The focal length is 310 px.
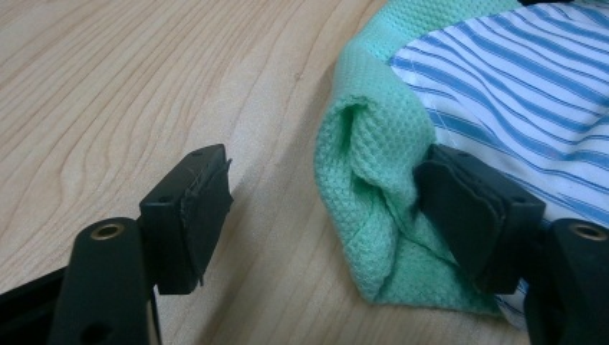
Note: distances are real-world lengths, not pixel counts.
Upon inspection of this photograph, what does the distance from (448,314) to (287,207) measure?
57 millimetres

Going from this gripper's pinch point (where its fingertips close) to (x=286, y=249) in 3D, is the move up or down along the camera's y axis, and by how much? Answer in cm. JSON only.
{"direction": "down", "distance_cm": 2.3}

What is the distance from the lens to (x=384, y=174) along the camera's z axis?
0.264 feet

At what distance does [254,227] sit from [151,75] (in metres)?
0.079

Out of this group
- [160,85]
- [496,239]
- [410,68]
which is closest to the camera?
[496,239]

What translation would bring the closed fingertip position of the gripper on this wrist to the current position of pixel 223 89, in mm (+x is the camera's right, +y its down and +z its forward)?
(-43, -35, 14)

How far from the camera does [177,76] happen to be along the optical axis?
128 mm

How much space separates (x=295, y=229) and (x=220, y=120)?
52mm

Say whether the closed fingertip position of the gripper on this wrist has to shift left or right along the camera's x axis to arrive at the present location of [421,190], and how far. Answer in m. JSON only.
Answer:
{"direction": "right", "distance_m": 0.023}

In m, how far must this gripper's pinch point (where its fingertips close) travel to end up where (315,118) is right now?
0.026

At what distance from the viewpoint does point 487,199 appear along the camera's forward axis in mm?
66

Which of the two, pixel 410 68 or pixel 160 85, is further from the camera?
pixel 160 85

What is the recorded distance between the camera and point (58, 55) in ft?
0.428

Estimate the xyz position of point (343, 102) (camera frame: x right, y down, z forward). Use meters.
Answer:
(0.010, -0.017, 0.078)

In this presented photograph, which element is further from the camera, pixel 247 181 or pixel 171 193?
pixel 247 181

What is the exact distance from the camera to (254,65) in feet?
0.432

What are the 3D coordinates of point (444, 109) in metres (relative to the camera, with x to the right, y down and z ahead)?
(0.044, -0.020, 0.097)

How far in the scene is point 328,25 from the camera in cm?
14.3

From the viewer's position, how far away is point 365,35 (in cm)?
10.8

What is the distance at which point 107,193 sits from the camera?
106 mm

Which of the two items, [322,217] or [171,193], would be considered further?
[322,217]

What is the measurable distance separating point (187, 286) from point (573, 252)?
76 millimetres

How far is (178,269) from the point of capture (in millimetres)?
67

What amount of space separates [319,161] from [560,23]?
0.108 metres

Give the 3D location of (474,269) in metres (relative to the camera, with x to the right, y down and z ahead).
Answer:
(0.038, 0.022, 0.070)

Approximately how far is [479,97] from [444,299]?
64 mm

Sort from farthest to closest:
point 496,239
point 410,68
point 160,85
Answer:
point 160,85, point 410,68, point 496,239
